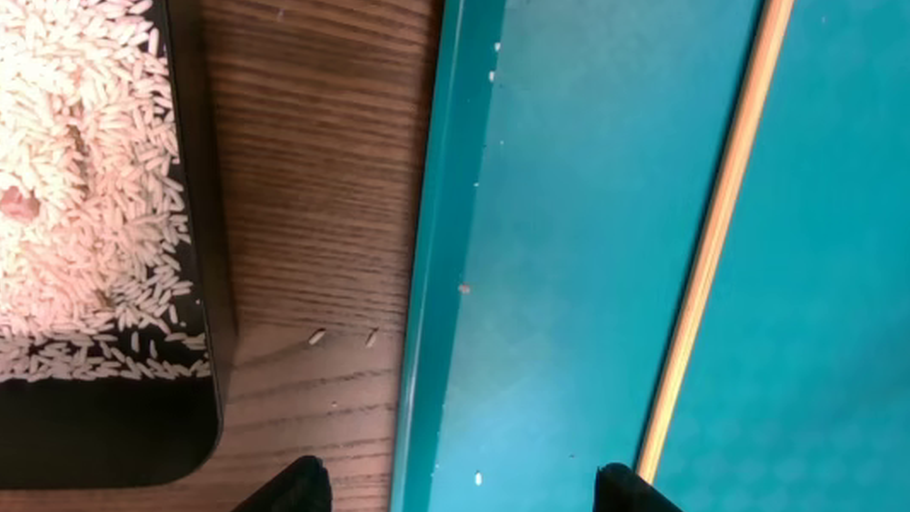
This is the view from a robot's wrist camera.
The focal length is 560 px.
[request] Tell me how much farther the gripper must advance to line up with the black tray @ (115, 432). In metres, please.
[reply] 0.063
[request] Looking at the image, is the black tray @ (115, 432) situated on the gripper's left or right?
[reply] left
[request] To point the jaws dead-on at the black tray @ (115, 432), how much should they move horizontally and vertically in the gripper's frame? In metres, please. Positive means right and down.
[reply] [-0.107, 0.043]
